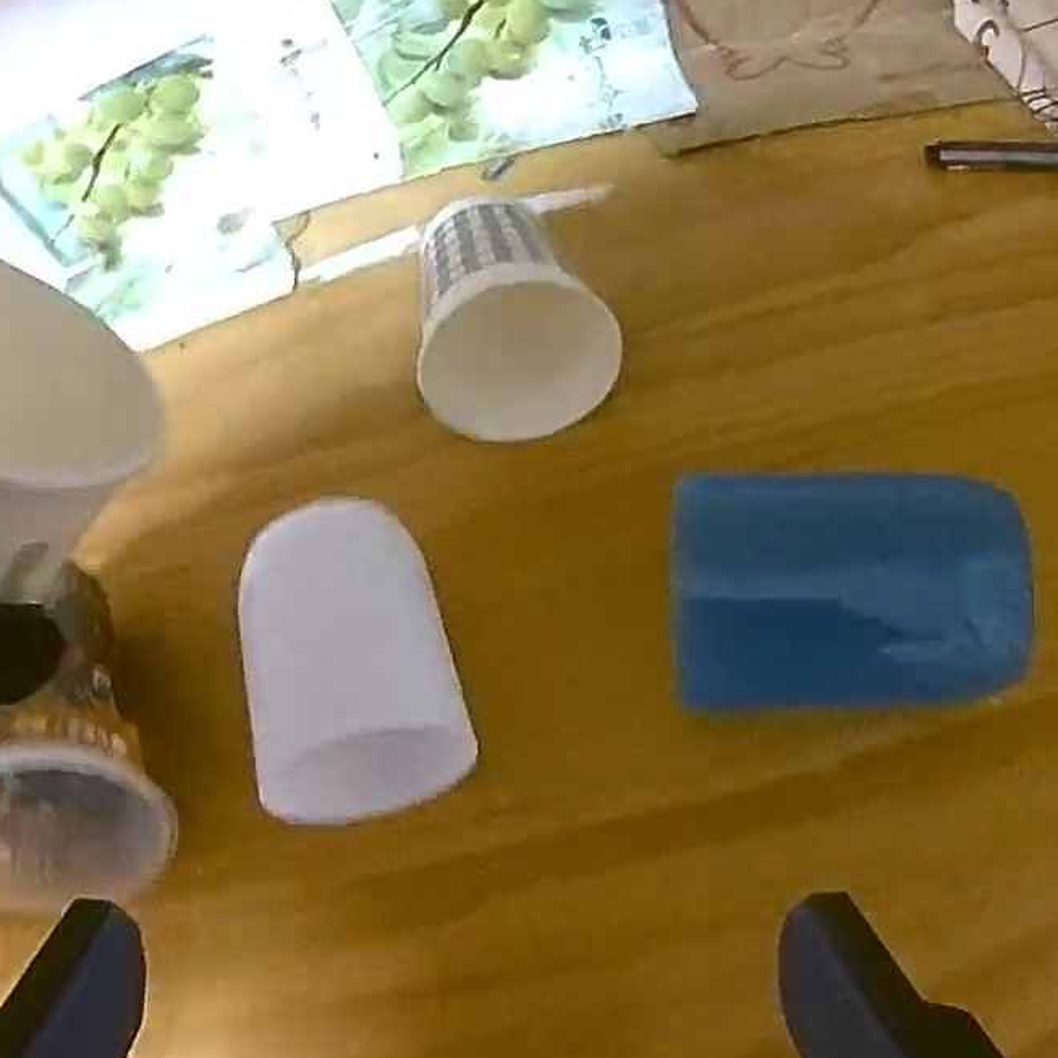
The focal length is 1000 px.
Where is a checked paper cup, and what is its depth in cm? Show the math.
Location: (508, 313)
Opposite edges: (421, 320), (617, 320)
Span in the image = 617 - 421 = 196 px
Physical span ~ 6.8 cm
Distance from the camera = focal length * physical span / span in the image = 1000 * 6.8 / 196 = 34.7 cm
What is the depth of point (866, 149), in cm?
39.4
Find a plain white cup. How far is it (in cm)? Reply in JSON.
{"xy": [347, 660], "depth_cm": 29.0}
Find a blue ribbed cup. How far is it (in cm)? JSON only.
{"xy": [848, 588], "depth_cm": 25.0}
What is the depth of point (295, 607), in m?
0.305
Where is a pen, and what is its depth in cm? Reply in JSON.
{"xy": [1042, 156], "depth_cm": 35.1}
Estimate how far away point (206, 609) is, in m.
0.387
